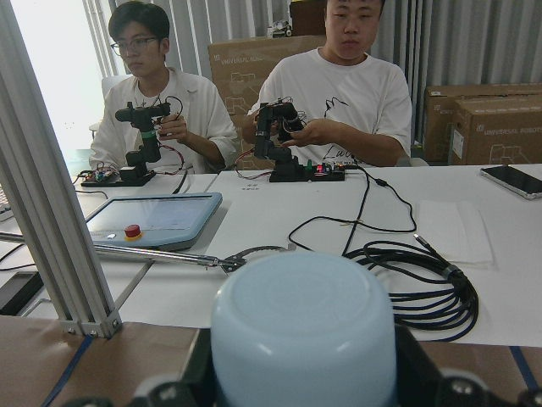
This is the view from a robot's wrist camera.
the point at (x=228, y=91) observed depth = 279.3 centimeters
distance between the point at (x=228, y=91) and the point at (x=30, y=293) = 231.7 centimeters
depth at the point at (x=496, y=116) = 230.5 centimeters
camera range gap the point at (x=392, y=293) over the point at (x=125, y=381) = 15.9 centimeters
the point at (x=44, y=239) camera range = 41.5 centimeters
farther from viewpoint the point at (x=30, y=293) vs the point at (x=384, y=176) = the point at (x=384, y=176)
